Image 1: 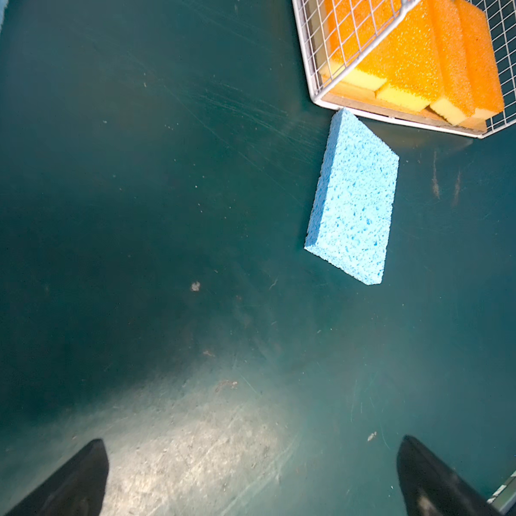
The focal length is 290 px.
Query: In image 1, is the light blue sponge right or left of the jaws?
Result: Right
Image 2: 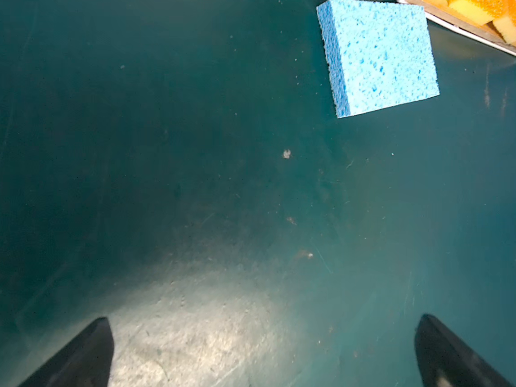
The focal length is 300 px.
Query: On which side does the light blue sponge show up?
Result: Right
